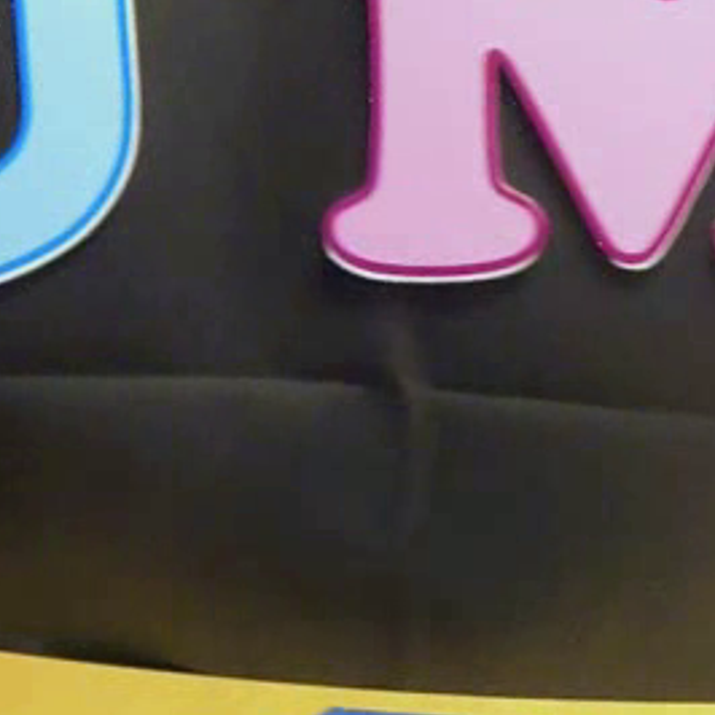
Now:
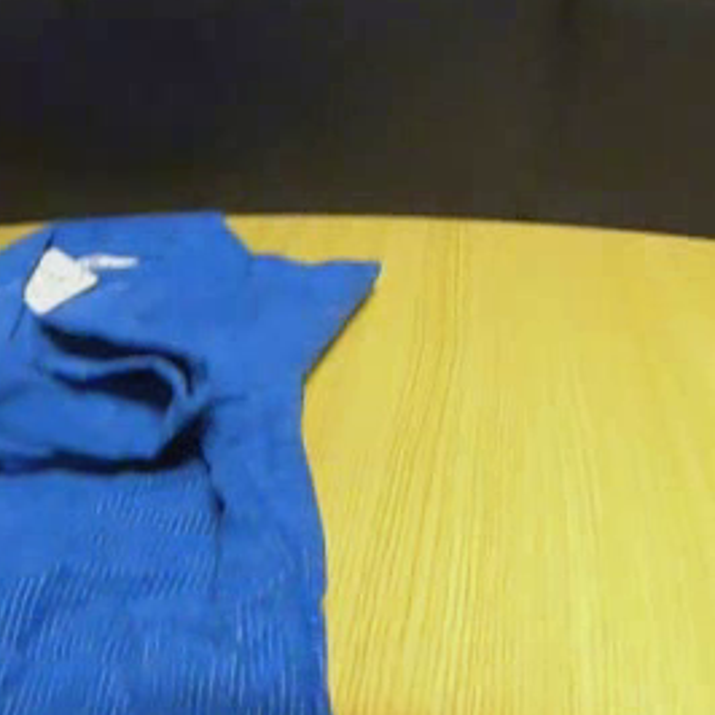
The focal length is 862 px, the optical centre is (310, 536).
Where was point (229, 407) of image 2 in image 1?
out of view
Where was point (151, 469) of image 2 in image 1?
out of view
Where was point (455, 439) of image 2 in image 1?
out of view
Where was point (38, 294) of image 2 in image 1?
out of view
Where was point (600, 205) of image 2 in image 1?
out of view
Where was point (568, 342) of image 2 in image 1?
out of view
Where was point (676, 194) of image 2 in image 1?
out of view
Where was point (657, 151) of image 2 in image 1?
out of view
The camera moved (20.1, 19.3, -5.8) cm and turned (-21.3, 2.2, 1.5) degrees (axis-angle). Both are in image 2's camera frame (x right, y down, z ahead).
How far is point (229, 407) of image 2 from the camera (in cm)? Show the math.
Match in image 1: out of view, so can't triangulate
Estimated depth ≈ 41.1 cm
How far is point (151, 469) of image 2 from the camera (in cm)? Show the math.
Match in image 1: out of view, so can't triangulate
Estimated depth ≈ 39.6 cm
